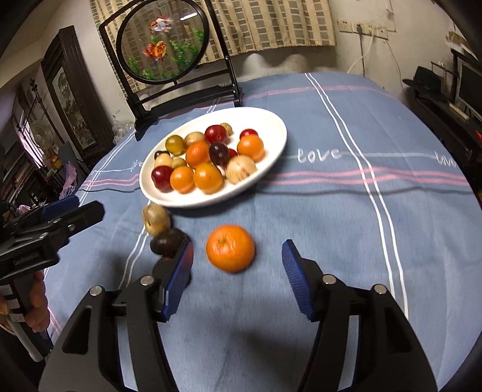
Camera-to-tan fruit at (x=156, y=218) range?

20.7 centimetres

Not the length, the width: how wide is the orange?

4.5 centimetres

how far away is the dark fruit at (x=168, y=243) from the camera in this shot

18.0 centimetres

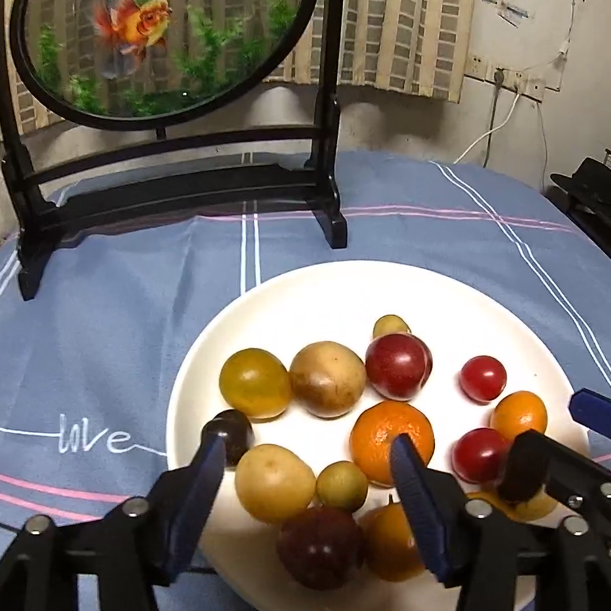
Camera-to-red plum range?

19.5 centimetres

Not the length, the width: how wide is the red plum?

4.0 centimetres

how far away is the white plate from the camera in this shot

25.3 centimetres

